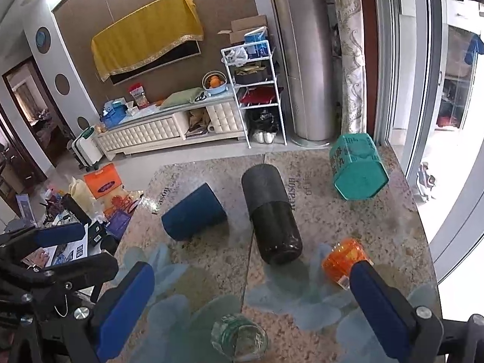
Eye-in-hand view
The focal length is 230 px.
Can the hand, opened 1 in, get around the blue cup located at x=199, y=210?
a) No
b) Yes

a)

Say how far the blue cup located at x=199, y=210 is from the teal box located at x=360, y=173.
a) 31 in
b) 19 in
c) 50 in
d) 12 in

d)

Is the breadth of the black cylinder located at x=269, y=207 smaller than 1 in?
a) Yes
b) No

b)

